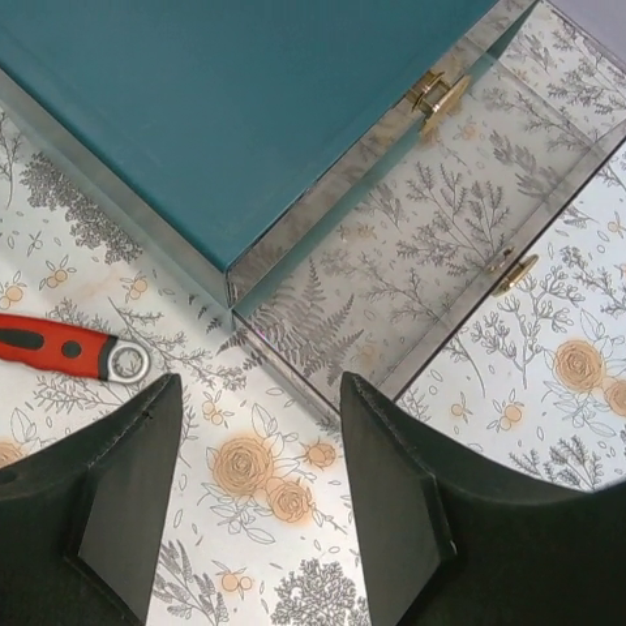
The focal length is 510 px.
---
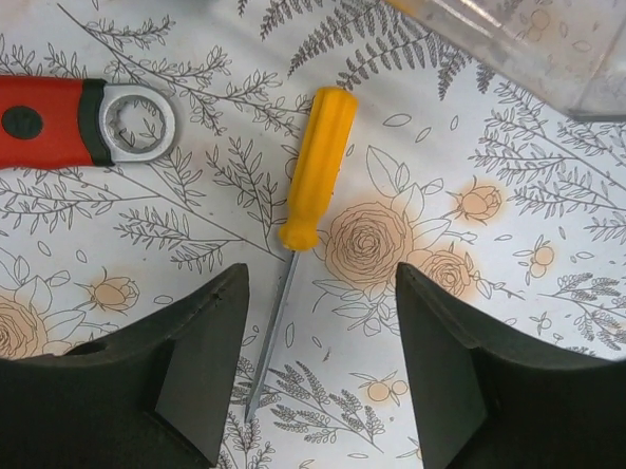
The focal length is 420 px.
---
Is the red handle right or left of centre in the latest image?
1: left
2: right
1
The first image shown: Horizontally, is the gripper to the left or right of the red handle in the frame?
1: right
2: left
1
